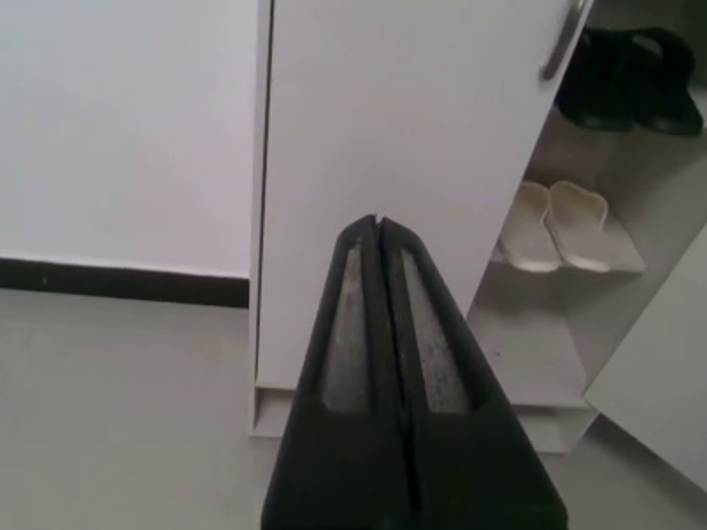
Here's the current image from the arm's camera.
Which is nearest the camera out of the spot at (579, 202) and the spot at (481, 0)? Answer in a sentence. Of the spot at (579, 202) and the spot at (481, 0), the shallower in depth is the spot at (481, 0).
What margin of depth does the spot at (235, 123) have over the spot at (495, 220)? Answer in a sentence. Behind the spot at (495, 220), at a greater camera distance, sits the spot at (235, 123), by 0.215 metres.
How much is the distance from the spot at (495, 220) to the spot at (235, 123)? Answer in a sentence. The spot at (495, 220) and the spot at (235, 123) are 0.396 metres apart.
Please tell me the depth of the spot at (420, 186) as seen from the camera. Answer in a sentence. The distance from the camera to the spot at (420, 186) is 0.532 metres.
How far from the camera would you say the spot at (649, 143) is? Answer in a sentence. In this image, the depth of the spot at (649, 143) is roughly 0.735 metres.
